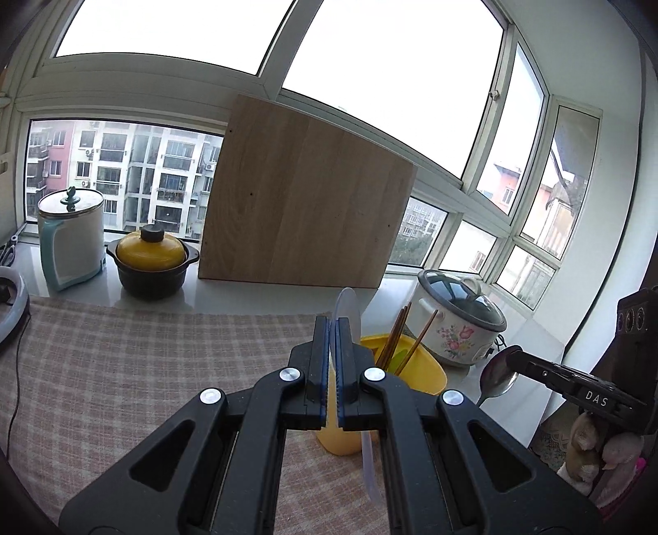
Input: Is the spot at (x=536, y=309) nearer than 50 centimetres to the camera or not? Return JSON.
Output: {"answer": false}
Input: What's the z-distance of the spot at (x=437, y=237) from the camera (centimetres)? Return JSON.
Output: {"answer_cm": 106.0}
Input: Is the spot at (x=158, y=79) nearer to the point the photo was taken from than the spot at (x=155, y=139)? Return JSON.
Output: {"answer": true}
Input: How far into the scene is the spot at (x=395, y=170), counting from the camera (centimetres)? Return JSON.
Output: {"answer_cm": 66.4}
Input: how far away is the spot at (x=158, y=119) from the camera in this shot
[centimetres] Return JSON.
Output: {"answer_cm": 36.8}
